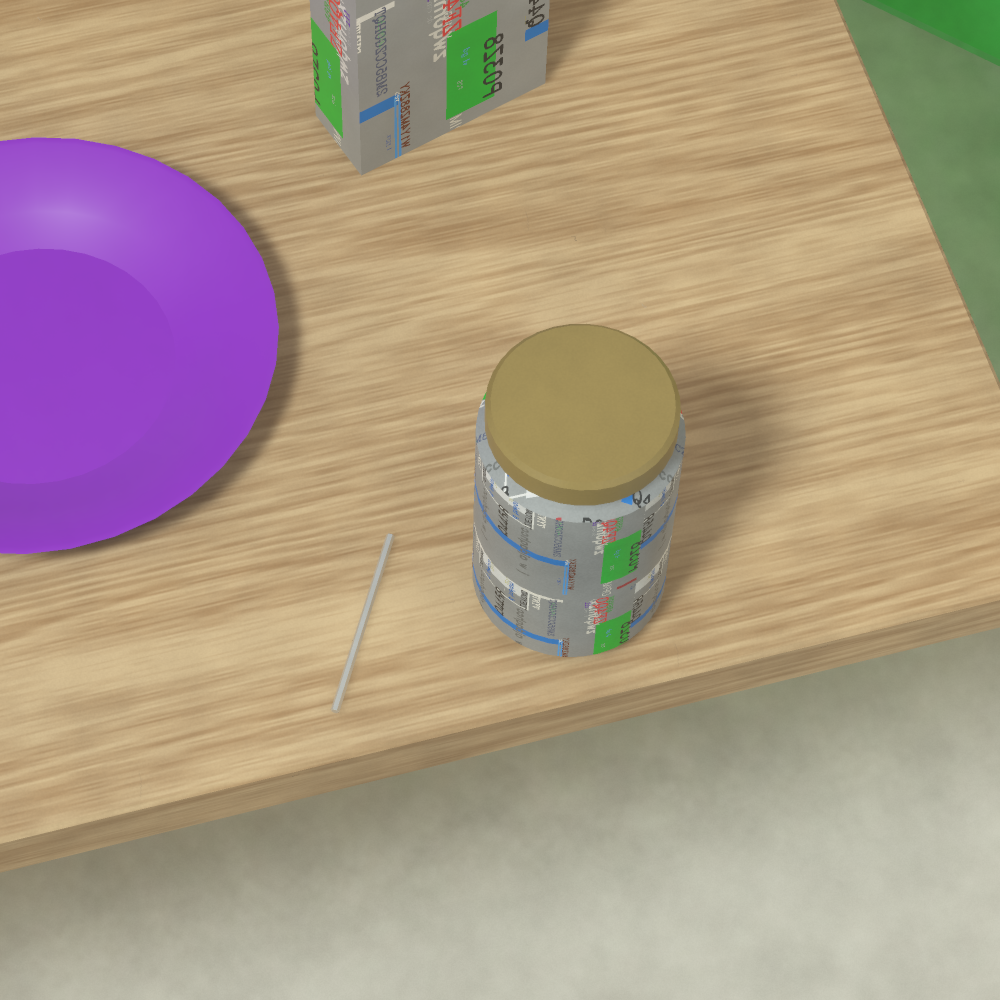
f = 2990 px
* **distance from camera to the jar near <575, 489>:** 1.06 m
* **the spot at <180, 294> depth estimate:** 1.25 m
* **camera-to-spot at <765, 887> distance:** 1.85 m
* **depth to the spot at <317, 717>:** 1.16 m
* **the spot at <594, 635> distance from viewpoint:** 1.16 m
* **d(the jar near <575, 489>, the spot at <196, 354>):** 0.24 m
